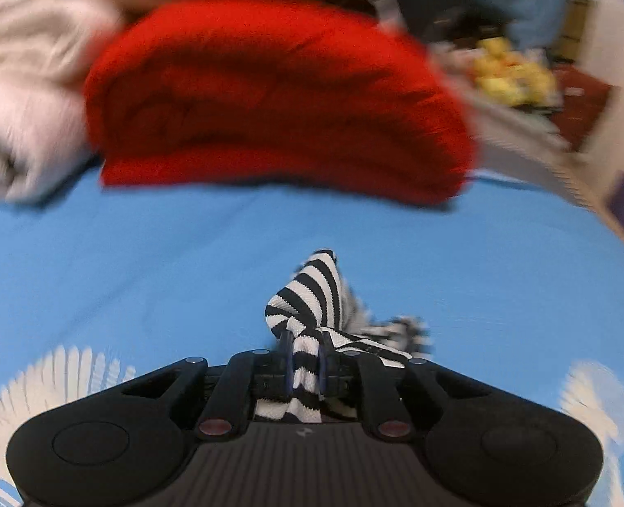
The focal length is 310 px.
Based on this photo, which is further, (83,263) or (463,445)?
(83,263)

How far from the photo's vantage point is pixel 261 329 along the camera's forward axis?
0.899 feet

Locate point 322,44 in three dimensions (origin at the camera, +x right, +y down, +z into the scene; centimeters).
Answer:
(1.2, -21.9, 26.3)

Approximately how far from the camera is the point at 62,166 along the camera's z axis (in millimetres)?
296

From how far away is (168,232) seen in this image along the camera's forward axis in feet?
1.097

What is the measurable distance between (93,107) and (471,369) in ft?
1.755

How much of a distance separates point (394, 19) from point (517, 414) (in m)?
0.540

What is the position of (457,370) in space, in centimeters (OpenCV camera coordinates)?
(15.4, 12.1, 27.7)

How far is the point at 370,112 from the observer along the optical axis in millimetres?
325

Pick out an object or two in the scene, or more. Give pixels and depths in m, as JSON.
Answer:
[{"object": "red blanket", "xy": [275, 98], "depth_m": 0.306}, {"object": "striped garment", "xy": [312, 295], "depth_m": 0.166}]

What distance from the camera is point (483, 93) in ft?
2.721

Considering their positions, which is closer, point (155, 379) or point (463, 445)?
point (463, 445)

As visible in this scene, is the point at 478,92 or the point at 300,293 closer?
the point at 300,293

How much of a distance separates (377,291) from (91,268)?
325 mm

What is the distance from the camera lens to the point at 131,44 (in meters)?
0.239

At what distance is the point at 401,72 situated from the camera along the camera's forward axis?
291 mm

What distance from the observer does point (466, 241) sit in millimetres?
438

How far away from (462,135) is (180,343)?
1.403 feet
